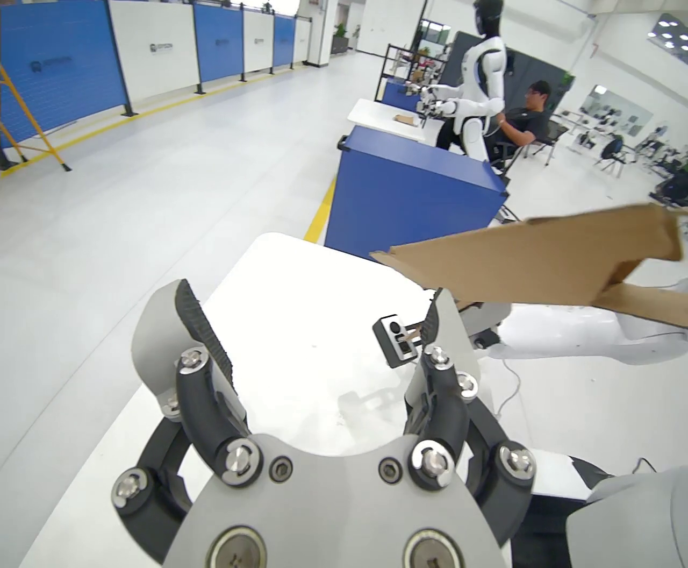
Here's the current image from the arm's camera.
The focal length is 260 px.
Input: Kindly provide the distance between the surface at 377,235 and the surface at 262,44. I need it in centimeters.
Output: 575.1 centimeters
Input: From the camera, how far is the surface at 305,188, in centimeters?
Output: 229.1 centimeters
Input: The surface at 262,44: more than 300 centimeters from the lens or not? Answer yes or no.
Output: Yes
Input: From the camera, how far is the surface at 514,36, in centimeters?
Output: 493.3 centimeters
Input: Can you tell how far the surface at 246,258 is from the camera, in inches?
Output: 24.1 inches
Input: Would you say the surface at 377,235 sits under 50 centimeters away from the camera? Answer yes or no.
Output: No
